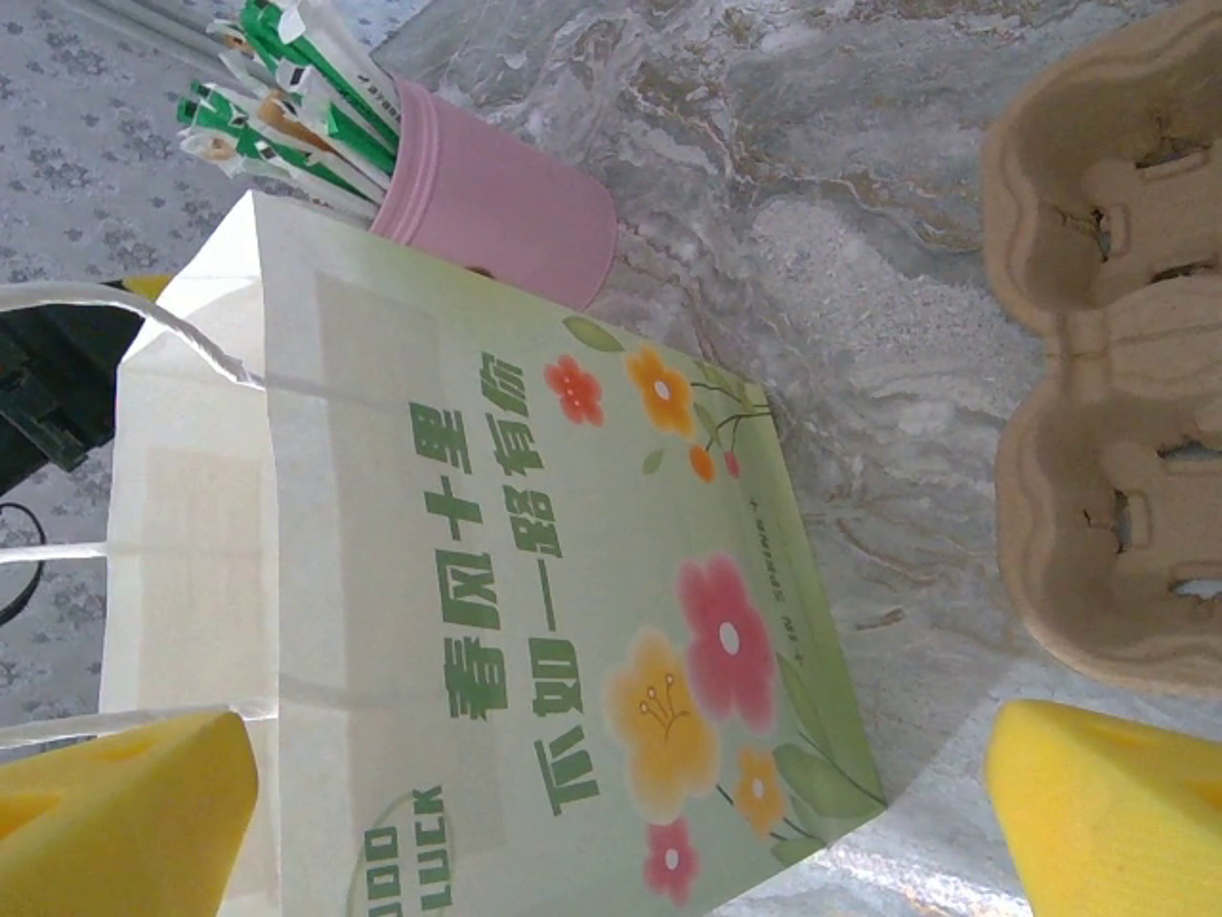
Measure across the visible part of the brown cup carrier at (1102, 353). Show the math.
Physical span ≈ 21.1 cm
Edges: (1102, 41), (1102, 679)
Span in the image = 679 - 41 = 638 px
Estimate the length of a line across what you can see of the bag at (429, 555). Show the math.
Physical span ≈ 28.4 cm
Edges: (109, 555), (810, 555)
Span in the image = 810 - 109 = 701 px
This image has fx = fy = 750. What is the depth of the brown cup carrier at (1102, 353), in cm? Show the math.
Depth = focal length × physical span / span in the image = 750 × 21.1 / 638 = 24.8 cm
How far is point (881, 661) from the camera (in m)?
0.33
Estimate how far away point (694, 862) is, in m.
0.22
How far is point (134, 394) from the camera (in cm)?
26.3
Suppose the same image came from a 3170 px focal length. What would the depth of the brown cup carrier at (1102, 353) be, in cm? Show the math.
Depth = focal length × physical span / span in the image = 3170 × 21.1 / 638 = 104.8 cm
